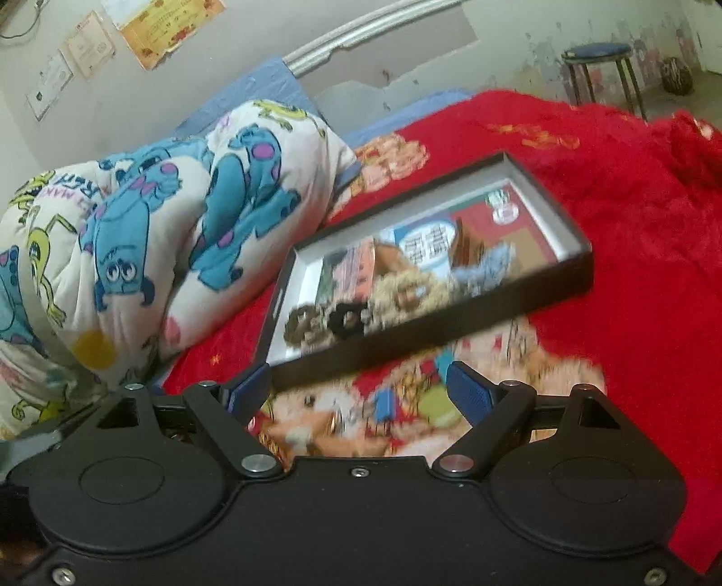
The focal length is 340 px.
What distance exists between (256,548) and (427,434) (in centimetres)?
20.2

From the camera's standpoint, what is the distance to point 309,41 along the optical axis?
3.110 ft

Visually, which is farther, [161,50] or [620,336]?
[161,50]

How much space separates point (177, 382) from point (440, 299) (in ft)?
1.254

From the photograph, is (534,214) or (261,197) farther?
(261,197)

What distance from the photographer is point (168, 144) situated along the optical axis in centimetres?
59.7

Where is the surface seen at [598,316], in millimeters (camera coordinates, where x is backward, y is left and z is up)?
(-198, -173, -24)

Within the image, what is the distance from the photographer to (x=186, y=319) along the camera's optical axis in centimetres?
46.9

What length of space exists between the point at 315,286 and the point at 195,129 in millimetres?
989

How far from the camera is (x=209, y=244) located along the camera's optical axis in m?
0.484

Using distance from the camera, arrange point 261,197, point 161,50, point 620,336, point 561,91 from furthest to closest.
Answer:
1. point 561,91
2. point 161,50
3. point 261,197
4. point 620,336

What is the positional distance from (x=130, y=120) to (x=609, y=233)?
4.709 ft

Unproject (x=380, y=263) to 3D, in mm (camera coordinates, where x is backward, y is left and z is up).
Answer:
(-317, -19, 19)

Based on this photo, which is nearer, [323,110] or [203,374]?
[203,374]

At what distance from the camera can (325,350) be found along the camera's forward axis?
278 mm

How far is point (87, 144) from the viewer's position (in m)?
0.941

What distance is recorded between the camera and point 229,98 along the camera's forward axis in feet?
3.283

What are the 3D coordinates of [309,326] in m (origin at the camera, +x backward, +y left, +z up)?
(-0.334, 0.050, -0.043)

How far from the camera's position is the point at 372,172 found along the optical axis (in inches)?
24.56

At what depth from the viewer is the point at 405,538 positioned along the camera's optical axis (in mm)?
38

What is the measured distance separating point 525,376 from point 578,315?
6.2 centimetres

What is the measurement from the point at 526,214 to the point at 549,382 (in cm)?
18.5

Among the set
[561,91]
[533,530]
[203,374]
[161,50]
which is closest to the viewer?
[533,530]
